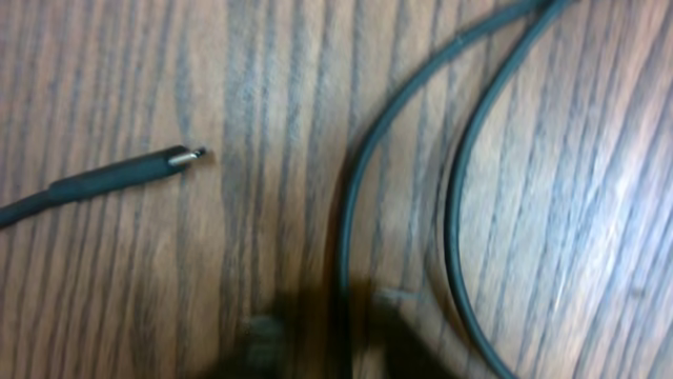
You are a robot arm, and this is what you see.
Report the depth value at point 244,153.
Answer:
9.3 centimeters
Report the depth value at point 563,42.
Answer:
9.1 centimeters
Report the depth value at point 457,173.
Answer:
9.3 centimeters
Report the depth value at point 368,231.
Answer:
9.6 centimeters
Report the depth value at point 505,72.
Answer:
9.1 centimeters
